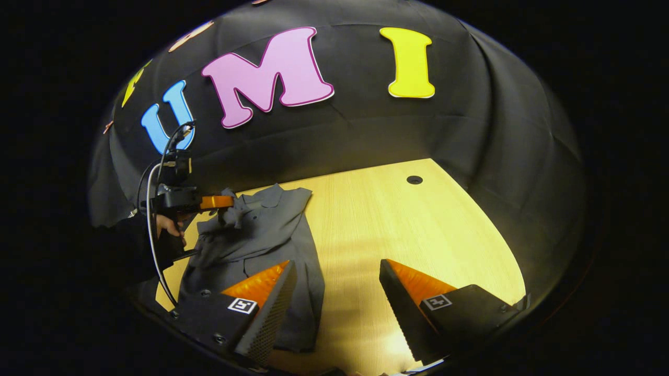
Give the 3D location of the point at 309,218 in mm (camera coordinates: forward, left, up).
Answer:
(470, 75, -86)

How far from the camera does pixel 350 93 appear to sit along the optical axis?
386 mm

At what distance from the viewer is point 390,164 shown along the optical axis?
2.029 ft

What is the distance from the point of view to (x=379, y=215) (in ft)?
1.37

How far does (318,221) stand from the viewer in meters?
0.45

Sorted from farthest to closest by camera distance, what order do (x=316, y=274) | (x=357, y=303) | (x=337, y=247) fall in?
(x=337, y=247)
(x=316, y=274)
(x=357, y=303)

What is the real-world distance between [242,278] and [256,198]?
37.9 centimetres

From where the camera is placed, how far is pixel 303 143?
0.52 meters

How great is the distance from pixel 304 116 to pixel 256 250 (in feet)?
1.43

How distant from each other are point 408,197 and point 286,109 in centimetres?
44.9

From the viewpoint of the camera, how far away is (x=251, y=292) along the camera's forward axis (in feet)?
0.27

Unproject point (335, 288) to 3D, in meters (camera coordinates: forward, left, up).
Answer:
(0.274, 0.000, -0.208)

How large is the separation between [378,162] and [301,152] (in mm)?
283

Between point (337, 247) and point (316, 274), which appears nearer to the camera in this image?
point (316, 274)

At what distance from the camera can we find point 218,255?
0.36m

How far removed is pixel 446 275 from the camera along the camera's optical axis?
0.23 metres

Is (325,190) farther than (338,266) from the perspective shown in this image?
Yes

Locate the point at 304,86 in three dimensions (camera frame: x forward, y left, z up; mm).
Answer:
(359, 83, 319)

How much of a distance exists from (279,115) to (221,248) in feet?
1.55

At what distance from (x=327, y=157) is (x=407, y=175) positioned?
28.5 cm

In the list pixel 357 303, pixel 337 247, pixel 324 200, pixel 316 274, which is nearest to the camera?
pixel 357 303

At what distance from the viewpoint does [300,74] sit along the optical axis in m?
0.33

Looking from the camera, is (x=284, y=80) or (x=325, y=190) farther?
(x=325, y=190)
